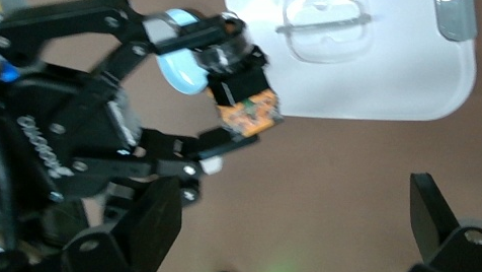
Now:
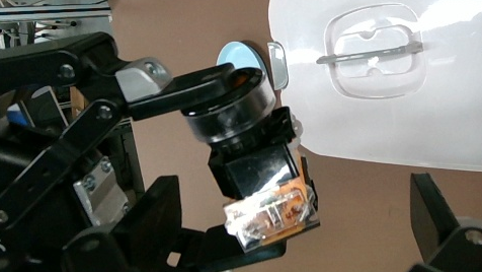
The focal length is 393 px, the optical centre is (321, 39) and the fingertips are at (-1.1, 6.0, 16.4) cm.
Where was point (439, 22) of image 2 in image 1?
out of view
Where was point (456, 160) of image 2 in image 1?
[393, 112]
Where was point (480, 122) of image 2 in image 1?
[415, 80]
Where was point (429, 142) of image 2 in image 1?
[374, 98]
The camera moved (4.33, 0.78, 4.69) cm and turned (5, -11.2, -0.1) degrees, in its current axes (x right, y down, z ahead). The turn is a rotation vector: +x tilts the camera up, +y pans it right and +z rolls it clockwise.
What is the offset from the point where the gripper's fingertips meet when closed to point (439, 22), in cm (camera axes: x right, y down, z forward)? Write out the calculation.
Match in image 1: out of view, so can't triangulate
Depth by eye ~ 36.1 cm
Right of the camera = (x - centre x) * depth / focal length = (439 - 321) * 36.1 / 393 = 10.8 cm
Down from the camera = (y - centre y) * depth / focal length = (22 - 39) * 36.1 / 393 = -1.6 cm
From the fingertips = (right, down, depth) - fingertips = (10.8, -1.6, 36.1) - (-1.1, 6.0, 16.4) = (11.9, -7.6, 19.7) cm
If I closed now, would that point be between the fingertips? no
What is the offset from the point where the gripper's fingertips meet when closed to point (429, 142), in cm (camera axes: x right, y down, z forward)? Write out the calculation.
Match in image 1: (374, 98)
Lens distortion: small
Without the rotation = (374, 98) rotated by (-5, 11.2, 0.1) degrees = (457, 138)
Disparity in x = 457 - 429 = 28 px
Pixels from centre = 457 - 321 = 136 px
Depth = (focal length * move right - pixels from centre * move ahead) / disparity = (393 * 4.33 - 136 * 4.69) / 28 = (1701.69 - 637.84) / 28 = 1063.85 / 28 = 38.0 cm
Right of the camera = (x - centre x) * depth / focal length = (429 - 321) * 38.0 / 393 = 10.4 cm
Down from the camera = (y - centre y) * depth / focal length = (142 - 39) * 38.0 / 393 = 10.0 cm
From the fingertips = (right, down, depth) - fingertips = (10.4, 10.0, 38.0) - (-1.1, 6.0, 16.4) = (11.5, 4.0, 21.6) cm
If I closed now, would that point be between the fingertips? no
